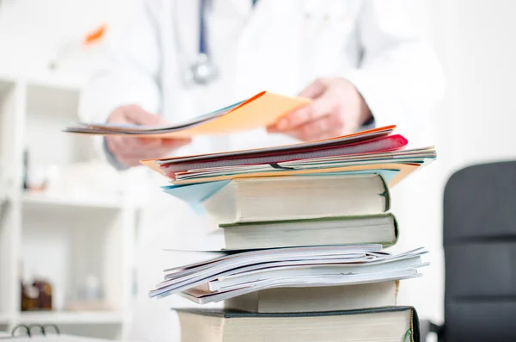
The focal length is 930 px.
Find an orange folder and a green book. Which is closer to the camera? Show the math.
Orange folder: pixel (209, 124), depth ≈ 105.4 cm
Green book: pixel (312, 232), depth ≈ 87.3 cm
Depths: 87.3 < 105.4
Answer: green book
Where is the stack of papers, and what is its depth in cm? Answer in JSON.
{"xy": [294, 162], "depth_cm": 84.9}
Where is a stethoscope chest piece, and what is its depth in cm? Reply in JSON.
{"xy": [201, 71], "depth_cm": 161.2}
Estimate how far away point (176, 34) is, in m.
1.697
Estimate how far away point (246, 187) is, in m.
0.877
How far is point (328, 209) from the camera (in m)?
0.888
